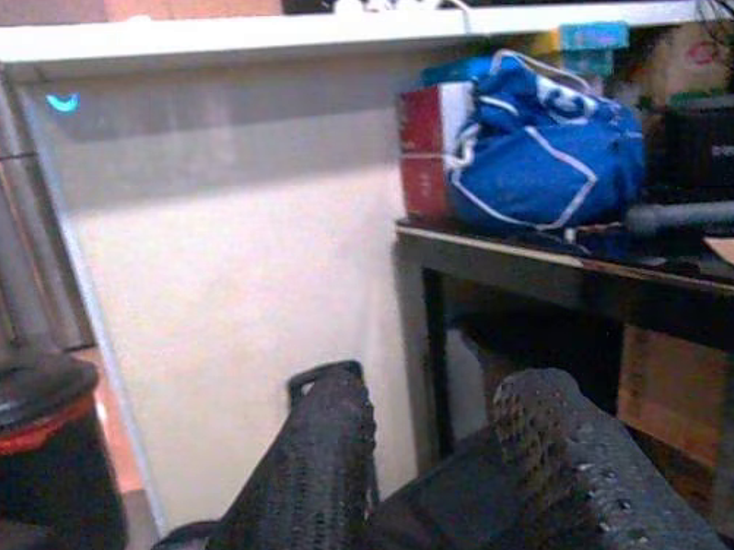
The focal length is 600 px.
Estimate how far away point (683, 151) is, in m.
0.938
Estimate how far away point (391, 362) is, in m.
1.094
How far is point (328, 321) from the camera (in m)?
1.021
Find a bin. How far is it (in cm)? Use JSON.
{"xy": [9, 430], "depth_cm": 99.5}
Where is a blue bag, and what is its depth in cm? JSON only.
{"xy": [549, 158], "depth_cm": 75.0}
